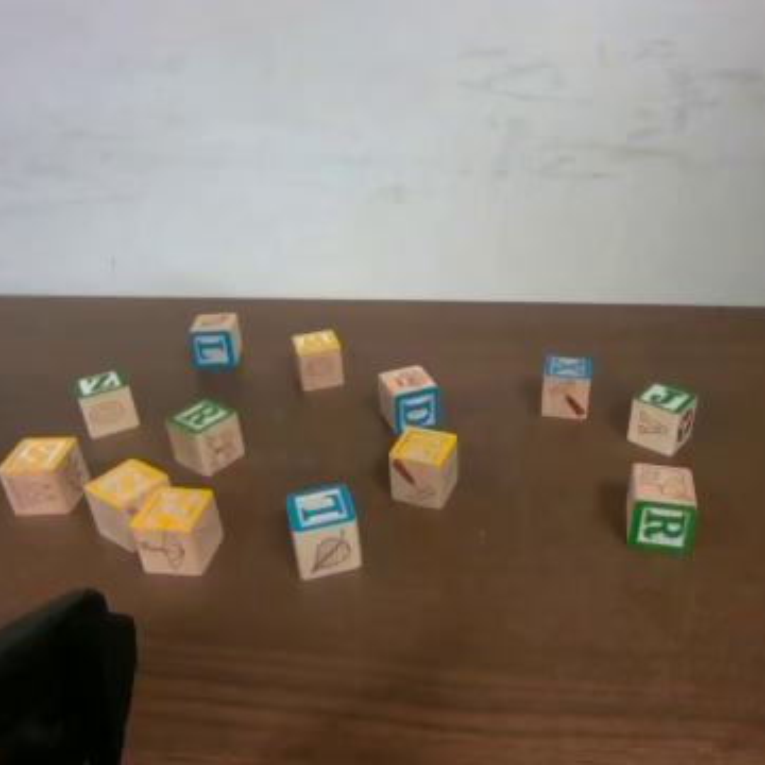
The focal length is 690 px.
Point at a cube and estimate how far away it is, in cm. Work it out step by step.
Pixel: (321, 513)
Edges: (317, 490), (333, 572)
Apparent span = √((333 - 317)² + (572 - 490)²) = 84 px
Actual span ≈ 4.0 cm
Distance = focal length × actual span / apparent span = 690 × 4.0 / 84 = 32.9 cm
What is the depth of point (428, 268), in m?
0.621
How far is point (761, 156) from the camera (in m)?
0.557
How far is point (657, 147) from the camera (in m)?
0.559
